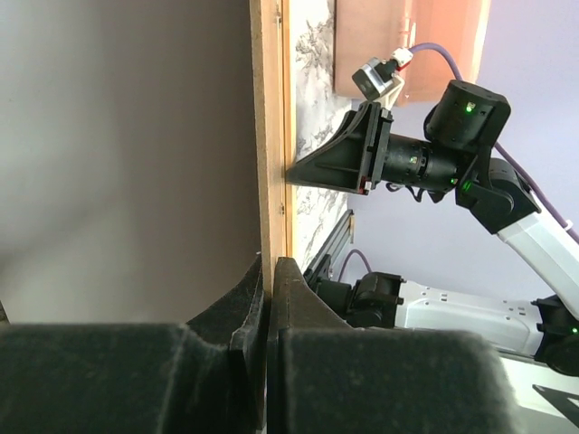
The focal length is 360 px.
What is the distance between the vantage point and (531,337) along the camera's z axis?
0.47 metres

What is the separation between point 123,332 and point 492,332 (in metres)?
0.57

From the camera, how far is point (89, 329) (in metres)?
0.03

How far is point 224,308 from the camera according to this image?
8.8 centimetres

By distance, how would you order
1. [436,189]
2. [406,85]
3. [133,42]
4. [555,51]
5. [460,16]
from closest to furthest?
1. [133,42]
2. [436,189]
3. [460,16]
4. [406,85]
5. [555,51]

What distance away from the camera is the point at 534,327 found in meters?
0.47

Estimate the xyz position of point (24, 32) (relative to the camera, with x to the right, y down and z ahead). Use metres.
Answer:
(-0.110, -0.078, 0.145)

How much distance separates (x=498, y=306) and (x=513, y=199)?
188mm

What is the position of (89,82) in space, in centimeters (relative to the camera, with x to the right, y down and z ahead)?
(-10.1, -6.9, 17.4)

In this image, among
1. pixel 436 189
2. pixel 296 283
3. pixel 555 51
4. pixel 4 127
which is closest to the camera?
pixel 296 283

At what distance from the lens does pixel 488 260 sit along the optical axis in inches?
31.08

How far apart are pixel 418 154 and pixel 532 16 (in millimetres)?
430

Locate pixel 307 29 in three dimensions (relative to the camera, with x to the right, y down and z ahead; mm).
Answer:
(19, -242, 444)

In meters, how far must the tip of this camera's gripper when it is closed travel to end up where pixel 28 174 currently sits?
0.12

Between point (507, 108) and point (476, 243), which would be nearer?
point (507, 108)

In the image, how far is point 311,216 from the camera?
0.57m

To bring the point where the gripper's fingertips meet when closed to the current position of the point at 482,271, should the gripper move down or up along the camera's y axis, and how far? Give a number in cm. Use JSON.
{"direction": "down", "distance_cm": 9.6}

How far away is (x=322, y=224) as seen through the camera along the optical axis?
0.64 m

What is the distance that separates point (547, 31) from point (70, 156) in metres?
0.75

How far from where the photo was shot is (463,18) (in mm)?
479

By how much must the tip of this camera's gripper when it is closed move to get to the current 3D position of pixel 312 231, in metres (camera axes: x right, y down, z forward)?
(0.040, -0.003, 0.437)

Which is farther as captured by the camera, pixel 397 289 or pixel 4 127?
pixel 397 289

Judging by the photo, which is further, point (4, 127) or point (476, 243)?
point (476, 243)

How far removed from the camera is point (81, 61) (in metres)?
0.17

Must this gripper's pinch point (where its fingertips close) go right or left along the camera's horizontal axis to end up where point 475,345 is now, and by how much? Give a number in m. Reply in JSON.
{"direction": "right", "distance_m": 0.023}

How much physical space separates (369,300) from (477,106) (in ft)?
1.02

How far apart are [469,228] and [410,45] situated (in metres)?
0.44
